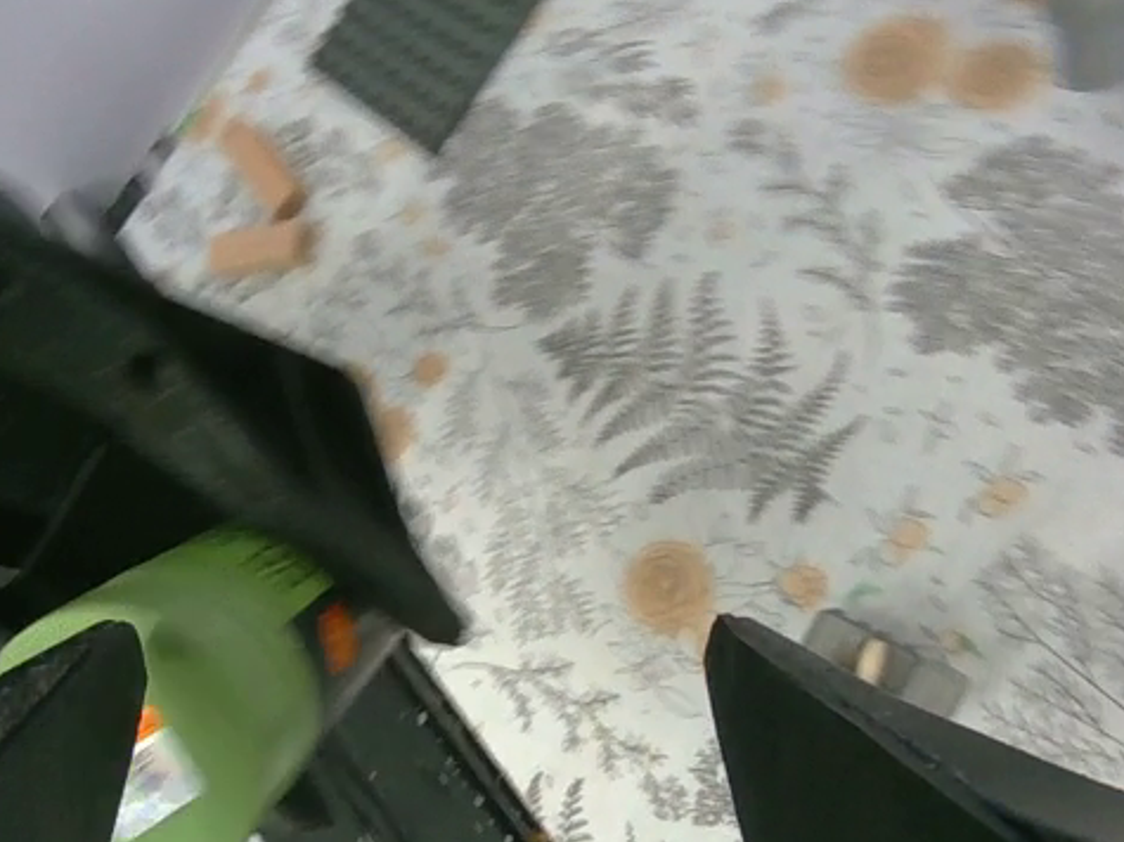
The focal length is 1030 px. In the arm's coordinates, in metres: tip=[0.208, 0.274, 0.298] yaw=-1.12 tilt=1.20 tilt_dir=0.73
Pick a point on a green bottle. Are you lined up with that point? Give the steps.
Green bottle: at (261, 649)
Where the gripper would land, going straight down: (885, 703)
Offset right in the image ≈ -0.031 m
Offset up in the image ≈ 0.000 m
Image right, in the arm's axes = (cos(yaw), sin(yaw)) = (cos(-1.12), sin(-1.12)) = (0.436, -0.900)
Image up, in the arm's axes = (-sin(yaw), cos(yaw)) = (0.900, 0.436)
Move = offset right · image right + offset up · image up = -0.031 · (0.436, -0.900) + 0.000 · (0.900, 0.436) = (-0.014, 0.028) m
Goal = tip + move = (0.208, 0.274) + (-0.014, 0.028) = (0.194, 0.302) m
Distance to move = √((-0.014)² + 0.028²) = 0.031 m
Lined up (within 0.02 m)? 0.031 ≥ 0.02, so no
